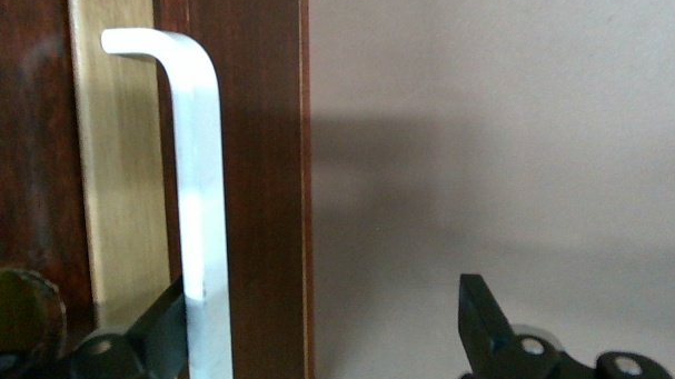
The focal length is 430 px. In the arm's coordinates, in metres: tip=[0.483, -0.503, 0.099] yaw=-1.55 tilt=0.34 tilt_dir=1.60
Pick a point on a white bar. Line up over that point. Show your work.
White bar: at (186, 62)
Where the gripper would land: (403, 217)
Gap right in the picture ≈ -0.022 m
Gap up in the picture ≈ 0.086 m
Picture right, in the arm's axes = (cos(yaw), sin(yaw)) = (cos(-1.55), sin(-1.55)) = (0.021, -1.000)
Picture up, in the arm's axes = (-sin(yaw), cos(yaw)) = (1.000, 0.021)
Move = gap right × picture right + gap up × picture up = -0.022 × (0.021, -1.000) + 0.086 × (1.000, 0.021) = (0.086, 0.024) m
Target = tip + move = (0.483, -0.503) + (0.086, 0.024) = (0.569, -0.479) m
Length of the move = √(0.086² + 0.024²) = 0.089 m
Lined up before moving (within 0.02 m)? 0.089 ≥ 0.02, so no
